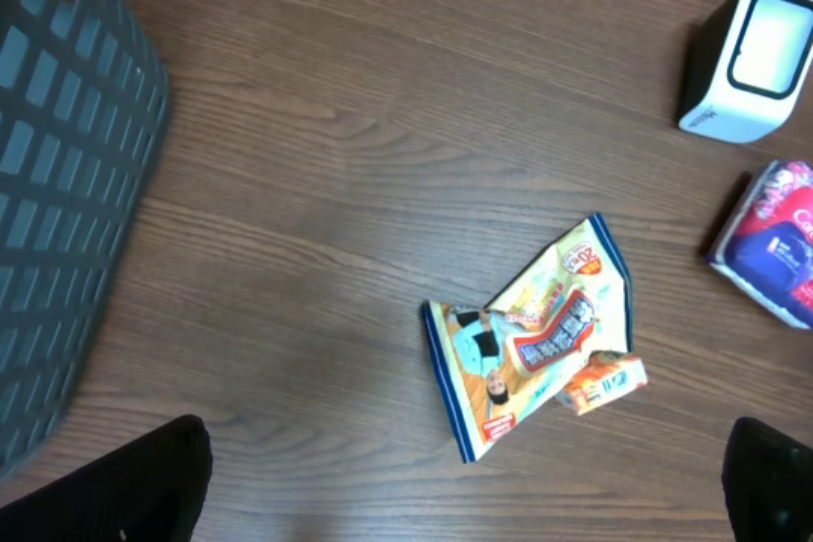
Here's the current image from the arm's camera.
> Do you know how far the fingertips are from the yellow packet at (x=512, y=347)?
329 mm
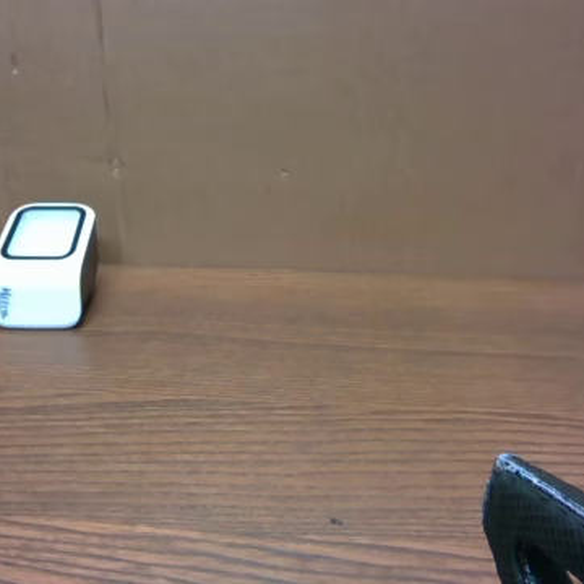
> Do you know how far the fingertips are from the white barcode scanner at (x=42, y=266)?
435 mm
